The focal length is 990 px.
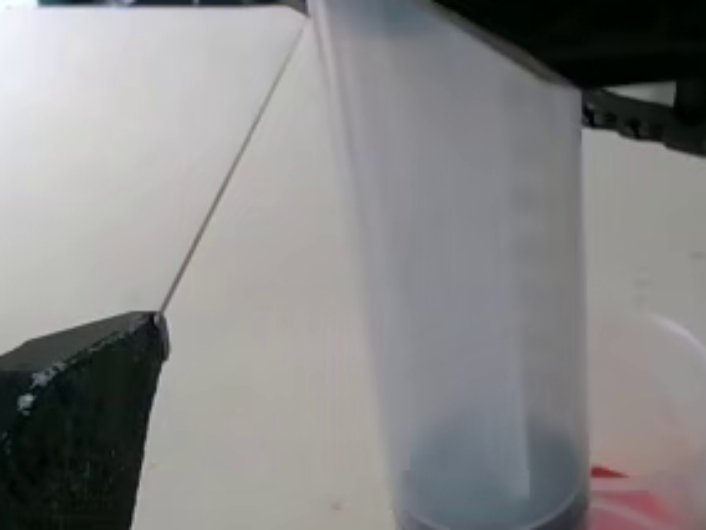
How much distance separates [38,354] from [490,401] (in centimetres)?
9.2

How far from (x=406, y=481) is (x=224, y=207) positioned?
36.4 cm

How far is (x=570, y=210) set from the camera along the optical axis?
15.0 centimetres

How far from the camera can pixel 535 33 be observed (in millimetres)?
120

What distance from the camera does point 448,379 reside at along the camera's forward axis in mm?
159

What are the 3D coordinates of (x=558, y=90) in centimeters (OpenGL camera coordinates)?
(2.8, 2.3, -13.2)

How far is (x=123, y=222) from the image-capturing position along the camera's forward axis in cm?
52.0

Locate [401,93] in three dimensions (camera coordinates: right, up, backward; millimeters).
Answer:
(6, 22, -130)

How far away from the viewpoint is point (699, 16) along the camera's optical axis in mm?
127

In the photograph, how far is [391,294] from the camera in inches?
5.99

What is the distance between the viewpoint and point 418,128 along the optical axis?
133 millimetres

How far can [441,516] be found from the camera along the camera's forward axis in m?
0.17

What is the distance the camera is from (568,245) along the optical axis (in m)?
0.15

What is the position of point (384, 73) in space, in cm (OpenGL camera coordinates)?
(0.4, 2.5, -12.9)
